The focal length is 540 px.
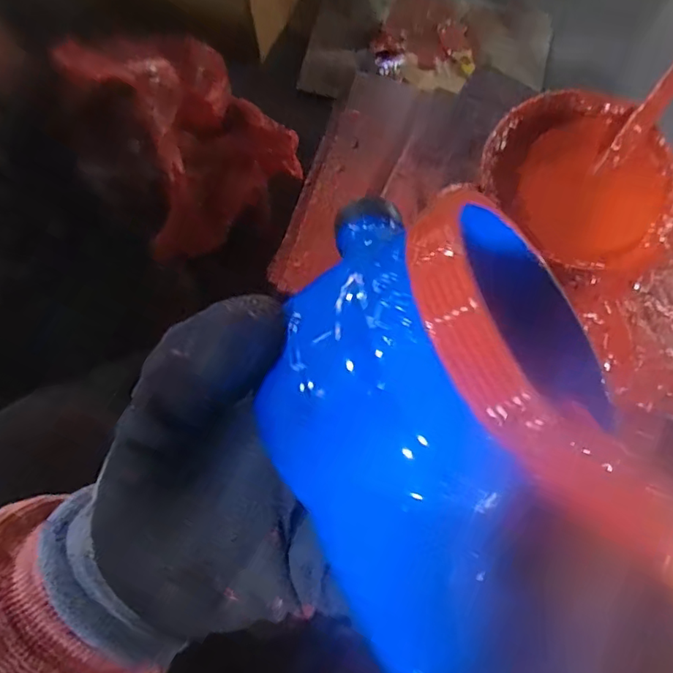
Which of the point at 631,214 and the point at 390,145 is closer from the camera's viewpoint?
the point at 631,214

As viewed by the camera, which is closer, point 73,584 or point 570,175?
point 73,584

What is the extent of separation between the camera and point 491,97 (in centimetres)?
49.7

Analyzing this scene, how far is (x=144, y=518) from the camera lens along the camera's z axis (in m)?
0.167

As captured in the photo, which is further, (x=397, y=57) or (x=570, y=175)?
(x=397, y=57)

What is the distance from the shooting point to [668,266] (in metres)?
0.451

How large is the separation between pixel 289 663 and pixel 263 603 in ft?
1.904

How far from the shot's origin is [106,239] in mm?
814

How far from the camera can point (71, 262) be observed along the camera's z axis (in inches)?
30.36

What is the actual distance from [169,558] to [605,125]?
0.395m

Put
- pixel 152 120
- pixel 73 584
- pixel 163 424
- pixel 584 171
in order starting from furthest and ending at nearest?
pixel 152 120, pixel 584 171, pixel 73 584, pixel 163 424

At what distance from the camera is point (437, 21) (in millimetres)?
839

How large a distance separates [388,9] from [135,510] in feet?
2.930

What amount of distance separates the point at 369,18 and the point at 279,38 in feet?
0.471

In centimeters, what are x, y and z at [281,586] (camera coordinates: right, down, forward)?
(-1.9, 8.7, 18.7)

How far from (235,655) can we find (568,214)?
0.615m

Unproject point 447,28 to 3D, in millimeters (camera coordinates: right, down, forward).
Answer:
(169, -470, 826)

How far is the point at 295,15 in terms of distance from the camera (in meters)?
0.836

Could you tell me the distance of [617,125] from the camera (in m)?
0.386

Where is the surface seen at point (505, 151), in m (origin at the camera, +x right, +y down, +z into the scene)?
(0.119, -0.131, 0.383)

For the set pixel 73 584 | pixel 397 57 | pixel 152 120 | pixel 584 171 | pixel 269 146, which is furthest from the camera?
pixel 397 57

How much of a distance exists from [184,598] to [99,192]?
71.8cm

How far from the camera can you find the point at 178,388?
14.5 centimetres
